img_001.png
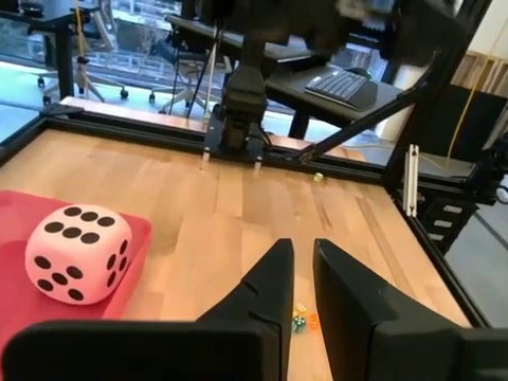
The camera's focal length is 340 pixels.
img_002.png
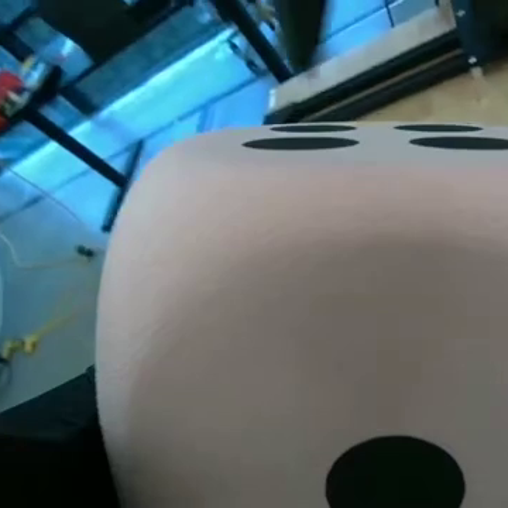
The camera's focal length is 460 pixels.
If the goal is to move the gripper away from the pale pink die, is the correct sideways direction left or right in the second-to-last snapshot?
right
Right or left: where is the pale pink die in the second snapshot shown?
right
